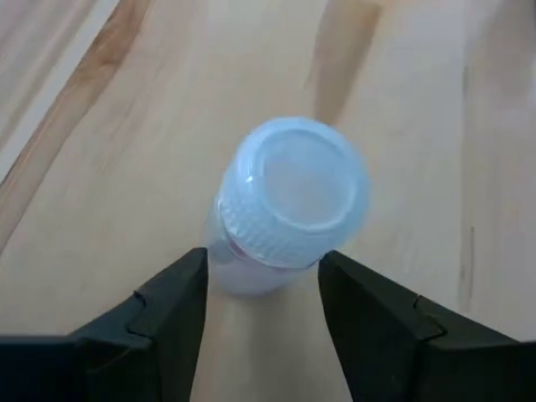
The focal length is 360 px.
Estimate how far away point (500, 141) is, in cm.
17.9
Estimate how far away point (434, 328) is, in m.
0.061
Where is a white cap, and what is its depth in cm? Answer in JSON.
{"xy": [293, 200], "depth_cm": 8.0}
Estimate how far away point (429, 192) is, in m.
0.159
